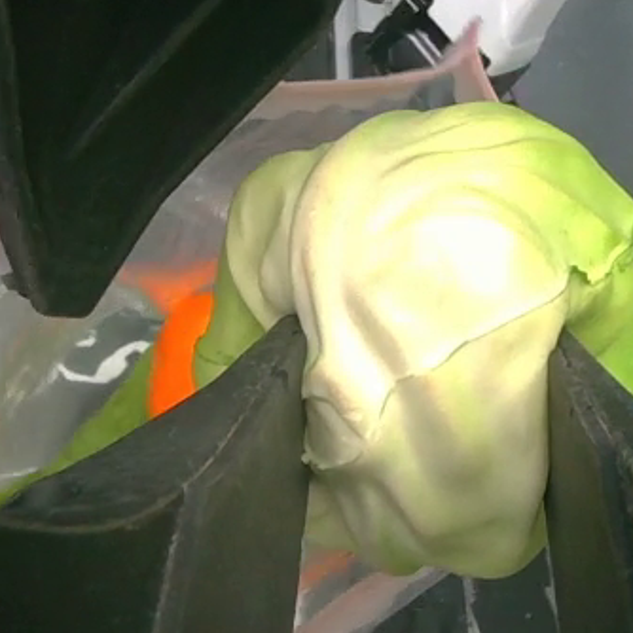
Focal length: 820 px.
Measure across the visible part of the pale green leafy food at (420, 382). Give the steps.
True span ≈ 8.4 cm
Endpoints: (379, 568), (485, 100)
Span in pixels = sqrt((485 - 379)^2 + (568 - 100)^2) = 480 px
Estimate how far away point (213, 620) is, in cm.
7.1
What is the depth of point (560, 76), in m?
0.681
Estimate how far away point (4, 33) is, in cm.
10.8
